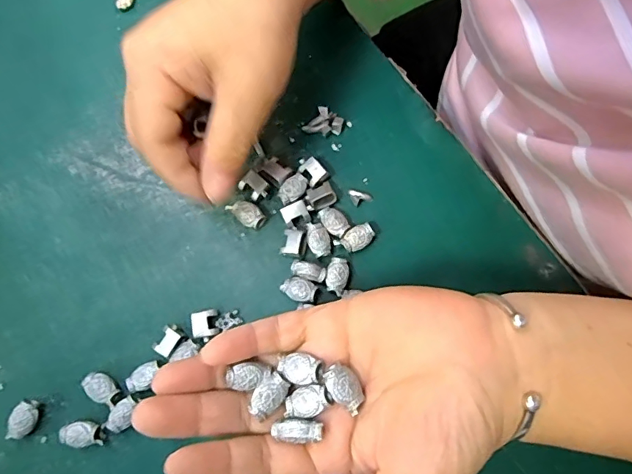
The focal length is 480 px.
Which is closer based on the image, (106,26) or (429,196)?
(429,196)

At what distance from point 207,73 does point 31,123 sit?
0.534 feet

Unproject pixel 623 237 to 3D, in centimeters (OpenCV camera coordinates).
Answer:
(13.8, 0.0, 20.2)

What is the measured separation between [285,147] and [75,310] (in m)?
0.15

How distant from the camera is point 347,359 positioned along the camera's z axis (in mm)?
202

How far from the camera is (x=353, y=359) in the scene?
7.95 inches

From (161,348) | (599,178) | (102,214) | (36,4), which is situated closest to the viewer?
(599,178)

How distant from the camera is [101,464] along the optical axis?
26.1 centimetres

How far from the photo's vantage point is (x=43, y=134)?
0.31 metres

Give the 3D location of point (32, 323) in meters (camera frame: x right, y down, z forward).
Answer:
(-0.158, 0.049, 0.283)

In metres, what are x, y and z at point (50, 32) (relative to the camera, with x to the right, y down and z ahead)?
(-0.173, -0.134, 0.329)

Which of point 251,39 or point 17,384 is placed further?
point 17,384

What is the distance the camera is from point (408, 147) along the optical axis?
0.927 feet

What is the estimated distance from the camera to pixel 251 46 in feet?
0.70

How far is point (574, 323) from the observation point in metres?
0.18

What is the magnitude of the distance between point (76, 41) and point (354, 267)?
23.4cm

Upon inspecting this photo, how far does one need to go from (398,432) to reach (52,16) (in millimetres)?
337

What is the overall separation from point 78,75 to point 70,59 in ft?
0.04

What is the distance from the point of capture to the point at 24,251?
29.2 centimetres

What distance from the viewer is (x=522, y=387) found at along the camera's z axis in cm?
17.4

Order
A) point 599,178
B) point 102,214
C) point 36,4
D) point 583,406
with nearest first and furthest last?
point 583,406 < point 599,178 < point 102,214 < point 36,4

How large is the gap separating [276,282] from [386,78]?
142mm

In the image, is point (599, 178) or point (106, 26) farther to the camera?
point (106, 26)
